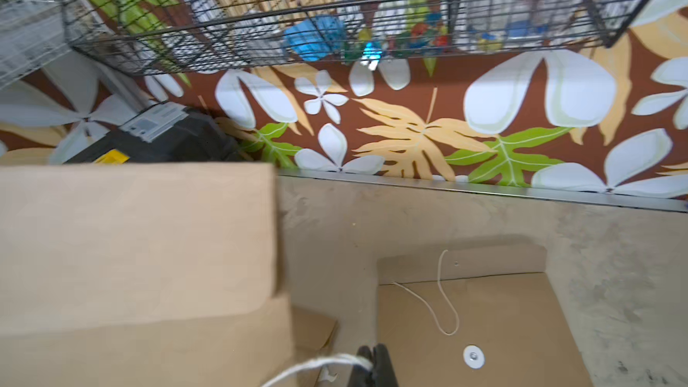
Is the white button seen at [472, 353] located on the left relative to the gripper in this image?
no
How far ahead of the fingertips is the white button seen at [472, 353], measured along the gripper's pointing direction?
6.1 in along the approach axis.
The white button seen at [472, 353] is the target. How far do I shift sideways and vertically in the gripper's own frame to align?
Go 5.0 in to the right and 8.1 in down.
